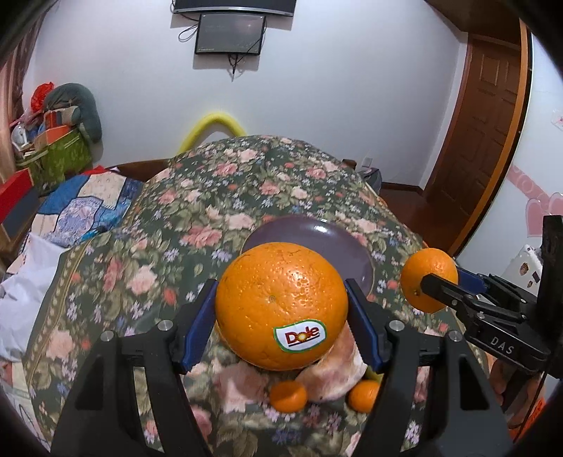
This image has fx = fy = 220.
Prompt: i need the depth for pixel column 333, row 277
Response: ~100 mm.

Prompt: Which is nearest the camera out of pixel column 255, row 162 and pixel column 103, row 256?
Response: Pixel column 103, row 256.

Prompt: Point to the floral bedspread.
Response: column 210, row 196

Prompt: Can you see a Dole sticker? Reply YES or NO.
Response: YES.

